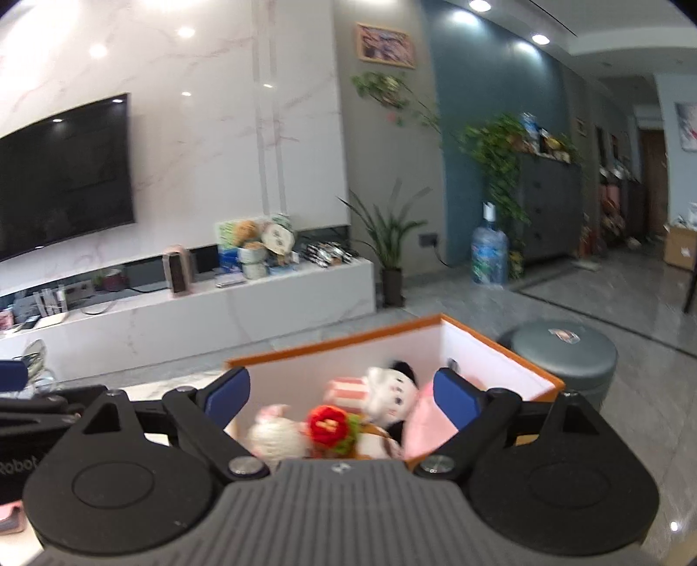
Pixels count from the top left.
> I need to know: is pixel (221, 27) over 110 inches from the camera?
No
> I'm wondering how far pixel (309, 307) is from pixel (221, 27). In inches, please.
They're about 68.3 inches apart.
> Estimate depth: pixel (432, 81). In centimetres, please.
Somewhere near 195.5 centimetres.
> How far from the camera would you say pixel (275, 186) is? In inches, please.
Approximately 68.2 inches.
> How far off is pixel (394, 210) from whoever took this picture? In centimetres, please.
About 209.8 centimetres from the camera.
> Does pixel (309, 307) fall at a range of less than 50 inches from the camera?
No
